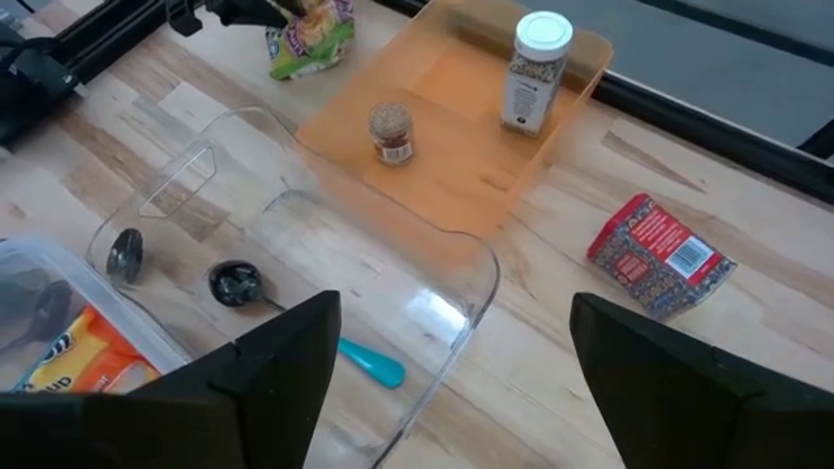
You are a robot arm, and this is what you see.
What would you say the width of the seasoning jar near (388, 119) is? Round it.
Around 4 centimeters, I'd say.

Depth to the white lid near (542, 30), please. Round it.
It's 34 centimeters away.

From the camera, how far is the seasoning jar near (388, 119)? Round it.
39 centimeters, roughly.

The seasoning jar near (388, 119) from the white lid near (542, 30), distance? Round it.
Roughly 15 centimeters in a straight line.

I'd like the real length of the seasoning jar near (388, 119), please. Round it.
6 centimeters or so.

